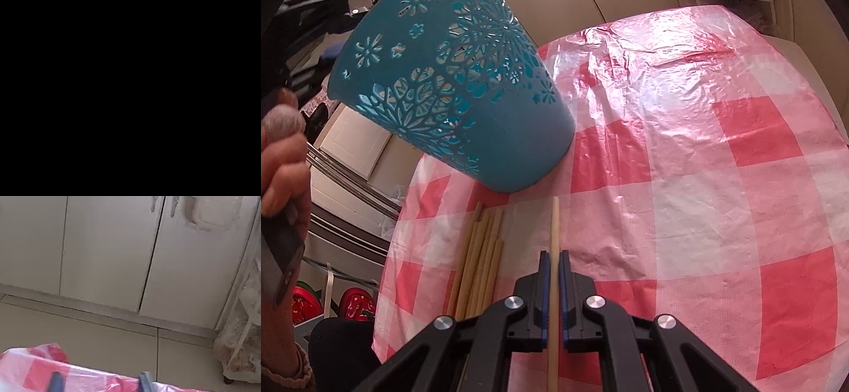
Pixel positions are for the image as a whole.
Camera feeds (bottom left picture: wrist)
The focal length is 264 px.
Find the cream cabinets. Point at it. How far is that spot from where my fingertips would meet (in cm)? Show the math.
Where the fingertips would meet: pixel (97, 381), depth ≈ 13.1 cm
Cream cabinets: pixel (109, 227), depth ≈ 99.7 cm
Forward = object depth - fingertip depth = 99.7 - 13.1 = 86.6 cm
Right of the fingertips ≈ 4.4 cm
Down from the fingertips ≈ -36.8 cm
Distance = √(forward² + right² + down²) = √(86.6² + 4.4² + (-36.8)²) = 94.2 cm
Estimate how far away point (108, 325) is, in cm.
120.6
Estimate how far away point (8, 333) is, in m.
1.071
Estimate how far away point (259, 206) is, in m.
0.811
